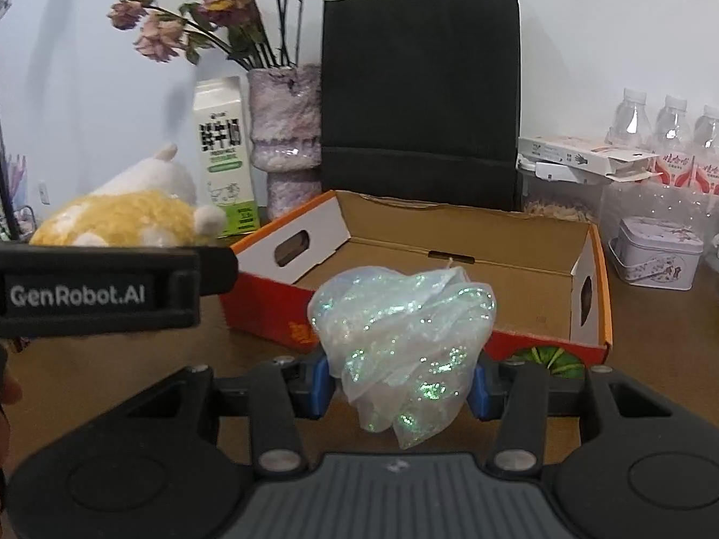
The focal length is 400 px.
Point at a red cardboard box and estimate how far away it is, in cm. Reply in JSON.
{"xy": [543, 267], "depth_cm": 44.3}
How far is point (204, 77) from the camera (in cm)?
65.1
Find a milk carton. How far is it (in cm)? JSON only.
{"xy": [220, 116], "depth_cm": 49.2}
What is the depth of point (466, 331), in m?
0.11
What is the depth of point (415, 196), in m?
0.49
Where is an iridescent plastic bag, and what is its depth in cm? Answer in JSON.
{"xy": [402, 342], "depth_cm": 10.6}
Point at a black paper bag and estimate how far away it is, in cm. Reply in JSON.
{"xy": [420, 87], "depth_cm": 43.8}
